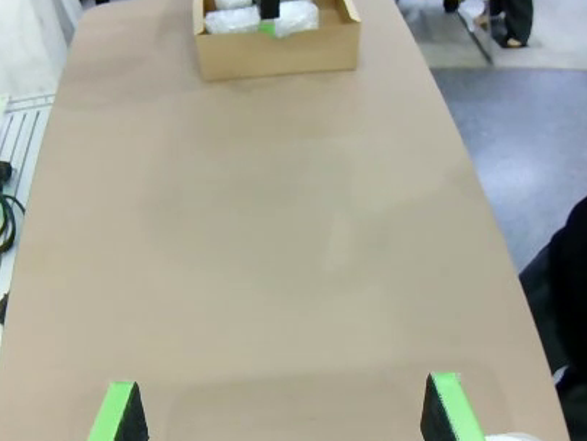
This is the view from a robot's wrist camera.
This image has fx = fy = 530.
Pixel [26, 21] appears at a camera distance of 175.2cm.
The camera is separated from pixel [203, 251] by 59.9cm.
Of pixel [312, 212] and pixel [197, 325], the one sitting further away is pixel [312, 212].
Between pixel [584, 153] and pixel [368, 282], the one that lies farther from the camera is pixel [584, 153].
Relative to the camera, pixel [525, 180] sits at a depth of 190.5cm.
